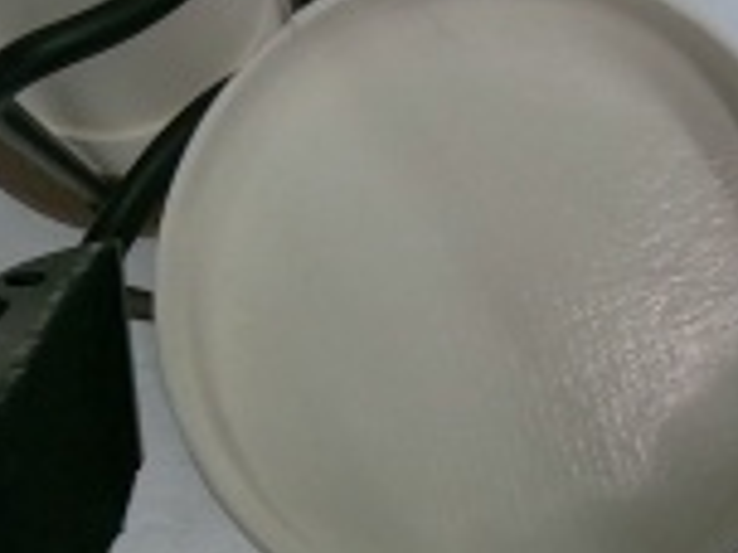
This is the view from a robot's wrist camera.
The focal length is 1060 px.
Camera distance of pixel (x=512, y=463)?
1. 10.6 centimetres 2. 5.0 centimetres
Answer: 1
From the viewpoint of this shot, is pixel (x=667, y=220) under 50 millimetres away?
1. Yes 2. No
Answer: 2
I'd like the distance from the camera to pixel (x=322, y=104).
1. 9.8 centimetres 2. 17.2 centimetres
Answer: 1
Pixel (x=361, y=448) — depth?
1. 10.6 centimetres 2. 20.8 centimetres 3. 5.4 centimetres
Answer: 1
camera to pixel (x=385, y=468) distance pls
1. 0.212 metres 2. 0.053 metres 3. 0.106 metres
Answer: 3
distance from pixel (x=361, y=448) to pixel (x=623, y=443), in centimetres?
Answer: 2.6 centimetres
